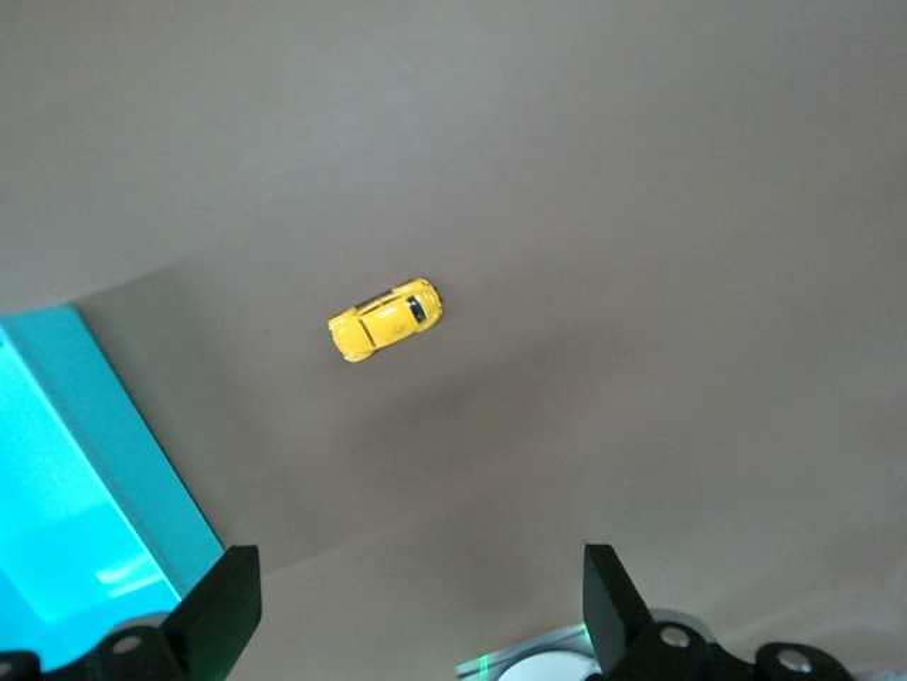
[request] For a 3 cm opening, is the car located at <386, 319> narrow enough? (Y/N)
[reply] N
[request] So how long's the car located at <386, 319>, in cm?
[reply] 10.6 cm
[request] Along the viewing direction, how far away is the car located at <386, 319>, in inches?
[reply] 19.4 in
